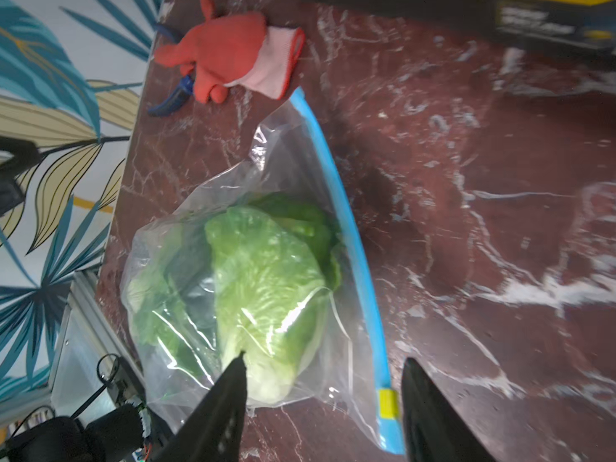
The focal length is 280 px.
Toward which side of the frame must the red glove be moved to get to the blue zip strip? Say left or right.
right
To be at the red glove, must the blue zip strip go farther from the camera or closer to it?
farther
Which direction in the image, down or up, should the red glove be moved toward the blue zip strip?
down
